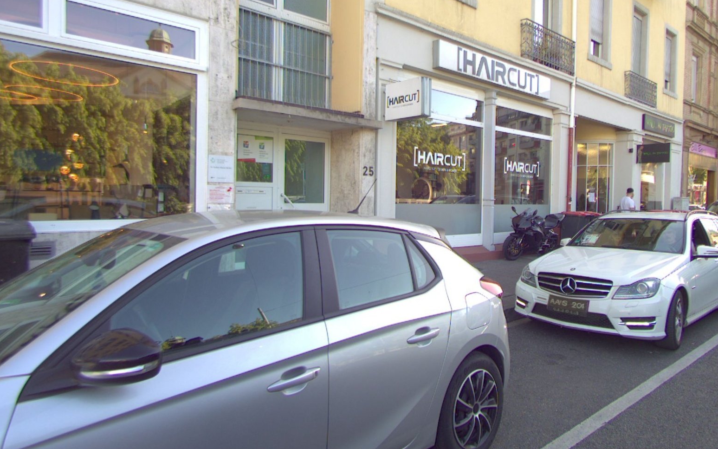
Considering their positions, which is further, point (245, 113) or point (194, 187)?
point (245, 113)

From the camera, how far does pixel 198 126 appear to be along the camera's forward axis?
607 cm

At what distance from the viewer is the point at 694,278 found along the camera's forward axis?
4.98m

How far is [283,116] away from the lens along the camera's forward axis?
7149 millimetres

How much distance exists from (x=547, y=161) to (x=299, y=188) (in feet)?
22.3

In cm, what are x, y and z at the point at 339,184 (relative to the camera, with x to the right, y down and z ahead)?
(-33, -69, 815)

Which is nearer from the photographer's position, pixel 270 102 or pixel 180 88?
pixel 270 102

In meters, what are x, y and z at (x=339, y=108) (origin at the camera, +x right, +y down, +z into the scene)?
(-0.31, -1.73, 7.10)

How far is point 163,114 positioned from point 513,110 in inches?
300

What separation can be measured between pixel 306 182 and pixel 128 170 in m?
3.94

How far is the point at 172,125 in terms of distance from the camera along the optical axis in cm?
756

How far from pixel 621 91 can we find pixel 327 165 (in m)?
10.2

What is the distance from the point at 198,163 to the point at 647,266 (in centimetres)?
549

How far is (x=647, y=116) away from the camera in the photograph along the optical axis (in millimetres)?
14944

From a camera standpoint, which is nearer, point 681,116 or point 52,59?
point 52,59

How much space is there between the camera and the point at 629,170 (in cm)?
1471

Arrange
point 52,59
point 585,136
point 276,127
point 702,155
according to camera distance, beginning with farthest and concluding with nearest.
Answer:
point 702,155 → point 585,136 → point 276,127 → point 52,59

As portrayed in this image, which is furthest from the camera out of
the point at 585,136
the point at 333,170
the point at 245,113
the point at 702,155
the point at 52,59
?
the point at 702,155

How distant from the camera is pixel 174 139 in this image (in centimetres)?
747

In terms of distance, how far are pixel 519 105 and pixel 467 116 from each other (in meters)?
2.01

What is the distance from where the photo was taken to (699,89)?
18674 millimetres

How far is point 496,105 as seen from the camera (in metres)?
9.81

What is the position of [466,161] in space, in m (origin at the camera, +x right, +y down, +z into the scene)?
(2.28, -1.28, 9.62)
